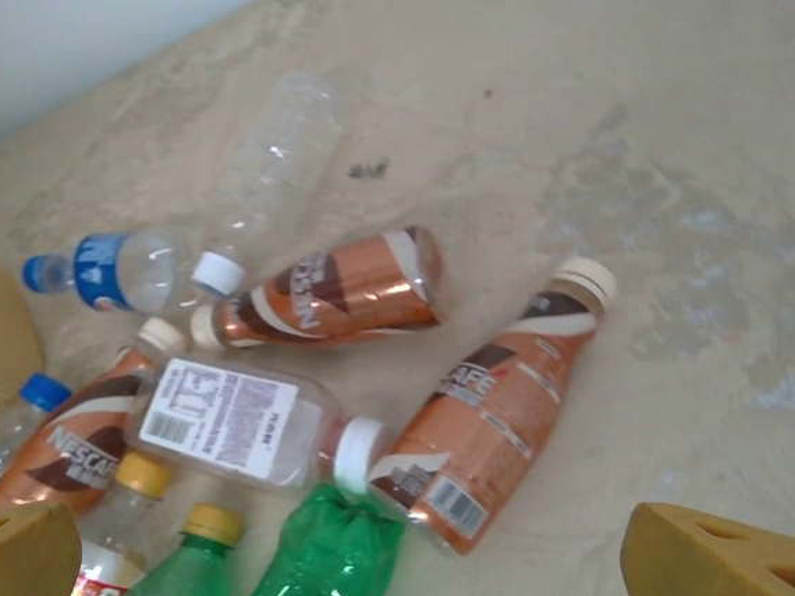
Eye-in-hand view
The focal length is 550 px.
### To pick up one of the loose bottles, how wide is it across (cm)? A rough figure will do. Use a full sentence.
The real-world width of one of the loose bottles is close to 5 centimeters.

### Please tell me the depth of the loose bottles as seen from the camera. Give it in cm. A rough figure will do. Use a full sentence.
The z-distance from the camera to the loose bottles is 30 centimeters.

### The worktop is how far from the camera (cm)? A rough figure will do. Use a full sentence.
The worktop is at a depth of 32 centimeters.

